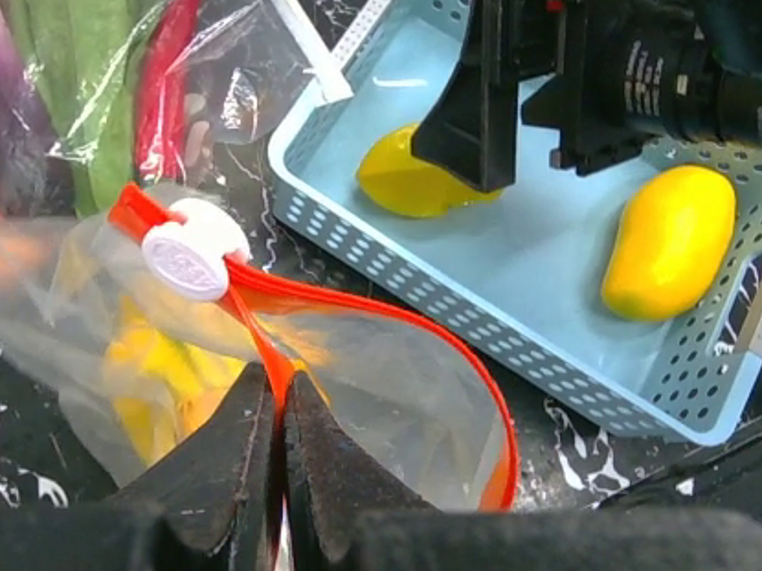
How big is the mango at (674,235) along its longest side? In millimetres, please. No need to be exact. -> 106 mm
